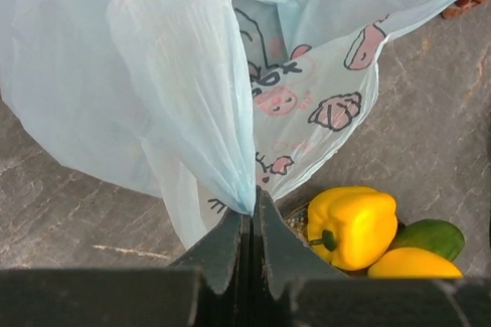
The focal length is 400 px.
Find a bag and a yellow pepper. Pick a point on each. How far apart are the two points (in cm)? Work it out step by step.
Bag: at (284, 9), depth ≈ 37.5 cm
Yellow pepper: at (350, 219), depth ≈ 35.5 cm
Offset across the image ≈ 20.5 cm
Depth offset = 37.5 - 35.5 = 2.0 cm
Straight-line distance = √(offset across the image² + depth offset²) = √(20.5² + 2.0²) = 20.6 cm
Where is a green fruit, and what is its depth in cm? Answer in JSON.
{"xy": [440, 237], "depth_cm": 41.4}
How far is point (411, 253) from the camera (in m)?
0.362
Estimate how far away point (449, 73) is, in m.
0.556
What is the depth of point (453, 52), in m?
0.566
